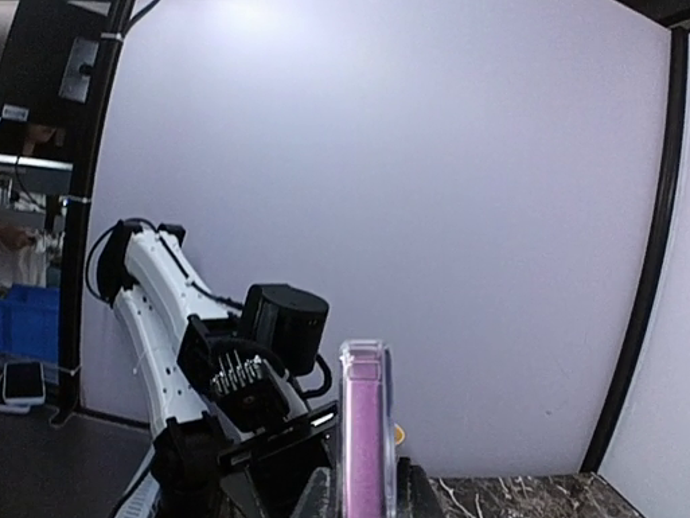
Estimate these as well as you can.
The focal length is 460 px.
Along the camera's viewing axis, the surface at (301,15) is 633 mm out.
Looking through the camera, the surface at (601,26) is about 682 mm away.
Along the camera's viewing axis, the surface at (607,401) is 803 mm out.
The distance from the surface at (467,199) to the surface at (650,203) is 399 mm.
